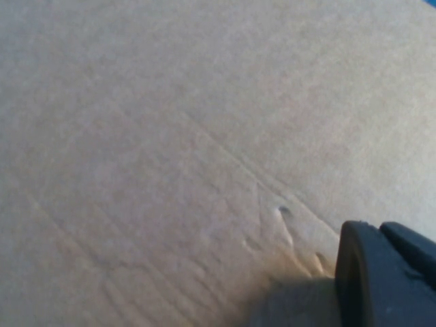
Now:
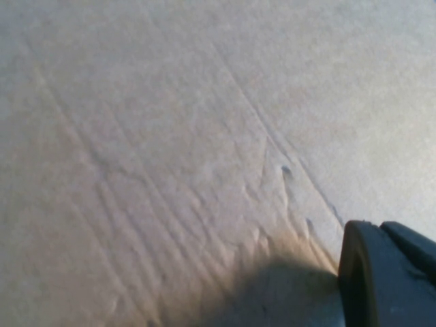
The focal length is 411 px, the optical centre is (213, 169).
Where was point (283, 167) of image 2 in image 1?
[281, 208]
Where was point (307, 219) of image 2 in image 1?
[317, 253]
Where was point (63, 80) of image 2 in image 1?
[54, 197]
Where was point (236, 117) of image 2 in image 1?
[221, 175]
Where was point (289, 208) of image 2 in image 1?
[296, 247]
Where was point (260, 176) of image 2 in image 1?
[259, 226]
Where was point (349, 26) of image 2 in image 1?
[316, 46]
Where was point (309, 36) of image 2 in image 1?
[277, 71]
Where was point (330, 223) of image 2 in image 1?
hidden
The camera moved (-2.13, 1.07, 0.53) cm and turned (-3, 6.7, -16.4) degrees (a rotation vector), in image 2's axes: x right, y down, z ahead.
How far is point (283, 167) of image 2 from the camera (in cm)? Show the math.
In image 1: (281, 208)
Lens distortion: small
Without the rotation = (281, 208) rotated by (3, -6.7, 16.4) degrees = (222, 197)
Parallax in x = 222 - 283 = -61 px
Pixels from centre = 222 - 213 = 9 px
Depth = (focal length * move right - pixels from centre * move ahead) / parallax = (411 * (-2.13) - 9 * 0.53) / (-61) = (-875.43 - 4.77) / (-61) = -880.2 / (-61) = 14.4 cm
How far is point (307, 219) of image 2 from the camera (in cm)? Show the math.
In image 1: (317, 253)
Lens distortion: small
Without the rotation = (317, 253) rotated by (3, -6.7, 16.4) degrees = (243, 248)
Parallax in x = 243 - 307 = -64 px
Pixels from centre = 243 - 213 = 30 px
Depth = (focal length * move right - pixels from centre * move ahead) / parallax = (411 * (-2.13) - 30 * 0.53) / (-64) = (-875.43 - 15.9) / (-64) = -891.33 / (-64) = 13.9 cm
